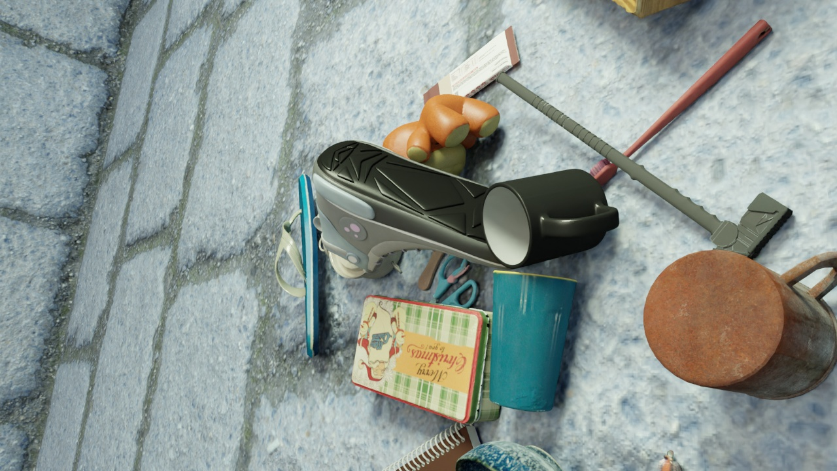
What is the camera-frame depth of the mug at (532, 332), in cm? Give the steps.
Opposite edges: (535, 274), (519, 410)
True size across the line of sight ~ 12.8 cm
Apparent size = sqrt((535 - 519)**2 + (410 - 274)**2) = 137 px
Focal length ~ 600 px
Distance from the camera = focal length * true size / apparent size = 600 * 12.8 / 137 = 56.1 cm
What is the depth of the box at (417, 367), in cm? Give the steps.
Opposite edges: (353, 358), (490, 358)
True size across the line of sight ~ 15.2 cm
Apparent size = 490 - 353 = 137 px
Distance from the camera = focal length * true size / apparent size = 600 * 15.2 / 137 = 66.6 cm
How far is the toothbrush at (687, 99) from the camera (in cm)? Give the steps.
Opposite edges: (595, 178), (766, 23)
True size across the line of sight ~ 20.5 cm
Apparent size = sqrt((766 - 595)**2 + (178 - 23)**2) = 231 px
Distance from the camera = focal length * true size / apparent size = 600 * 20.5 / 231 = 53.2 cm
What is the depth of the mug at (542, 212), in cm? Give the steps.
Opposite edges: (485, 237), (617, 209)
True size across the line of sight ~ 12.0 cm
Apparent size = sqrt((617 - 485)**2 + (237 - 209)**2) = 135 px
Distance from the camera = focal length * true size / apparent size = 600 * 12.0 / 135 = 53.3 cm
